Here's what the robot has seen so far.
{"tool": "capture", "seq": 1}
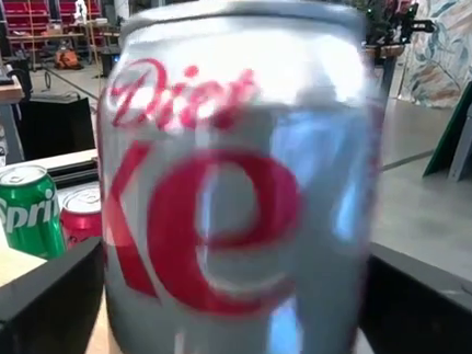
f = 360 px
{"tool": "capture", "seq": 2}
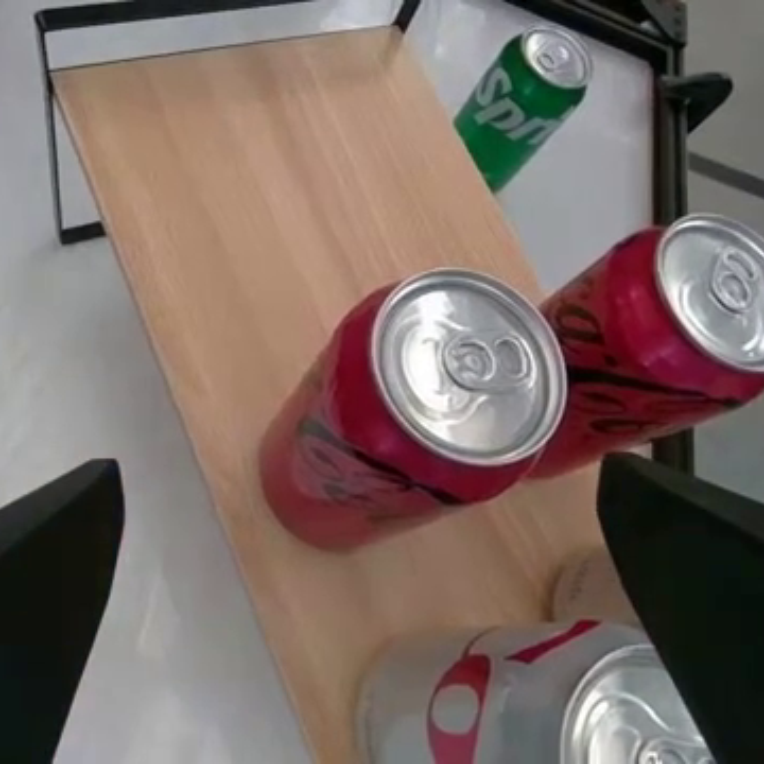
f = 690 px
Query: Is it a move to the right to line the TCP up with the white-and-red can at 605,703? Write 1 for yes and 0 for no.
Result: 1
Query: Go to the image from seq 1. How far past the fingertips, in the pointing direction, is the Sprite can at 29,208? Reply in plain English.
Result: Only counting the approach direction, the Sprite can at 29,208 is forward of the fingertip plane by 26.1 centimeters.
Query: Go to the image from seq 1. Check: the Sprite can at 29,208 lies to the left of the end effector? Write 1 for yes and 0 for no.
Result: 1
